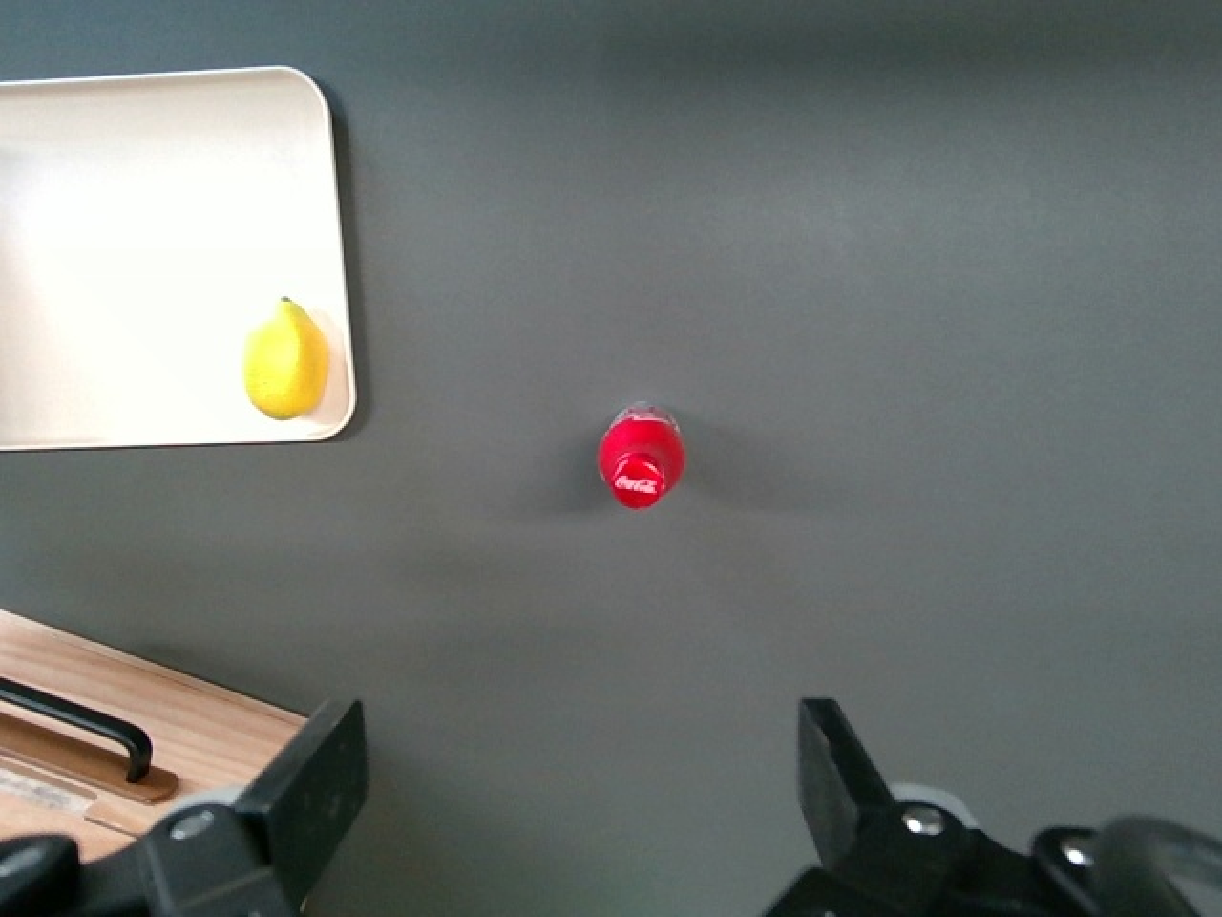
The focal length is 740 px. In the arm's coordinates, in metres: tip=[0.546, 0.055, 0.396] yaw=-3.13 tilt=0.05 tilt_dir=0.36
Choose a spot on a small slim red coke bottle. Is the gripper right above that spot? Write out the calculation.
Small slim red coke bottle: pixel (642, 444)
Spot straight below the gripper: (624, 493)
Gap right in the picture ≈ 0.010 m
Gap up in the picture ≈ 0.024 m
Picture right, in the arm's axes = (cos(yaw), sin(yaw)) = (cos(-3.13), sin(-3.13)) = (-1.000, -0.012)
Picture up, in the arm's axes = (-sin(yaw), cos(yaw)) = (0.012, -1.000)
Move = gap right × picture right + gap up × picture up = 0.010 × (-1.000, -0.012) + 0.024 × (0.012, -1.000) = (-0.010, -0.024) m
New position = tip + move = (0.546, 0.055) + (-0.010, -0.024) = (0.536, 0.031) m
Distance to move = √((-0.010)² + (-0.024)²) = 0.026 m
Lined up (within 0.02 m)? 0.026 ≥ 0.02, so no
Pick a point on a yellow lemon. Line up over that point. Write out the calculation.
Yellow lemon: pixel (287, 348)
Spot straight below the gripper: (624, 493)
Gap right in the picture ≈ -0.235 m
Gap up in the picture ≈ 0.082 m
Picture right, in the arm's axes = (cos(yaw), sin(yaw)) = (cos(-3.13), sin(-3.13)) = (-1.000, -0.012)
Picture up, in the arm's axes = (-sin(yaw), cos(yaw)) = (0.012, -1.000)
Move = gap right × picture right + gap up × picture up = -0.235 × (-1.000, -0.012) + 0.082 × (0.012, -1.000) = (0.236, -0.079) m
New position = tip + move = (0.546, 0.055) + (0.236, -0.079) = (0.782, -0.024) m
Distance to move = √(0.236² + (-0.079)²) = 0.249 m
Lined up before the move (within 0.02 m)? 0.249 ≥ 0.02, so no
